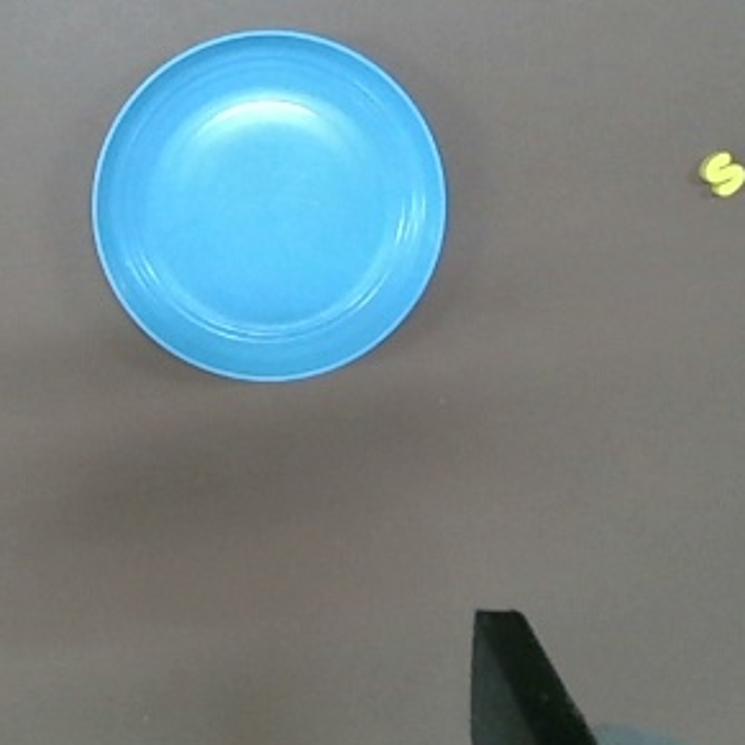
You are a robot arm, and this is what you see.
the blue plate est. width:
19.7 cm
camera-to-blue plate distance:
57.2 cm
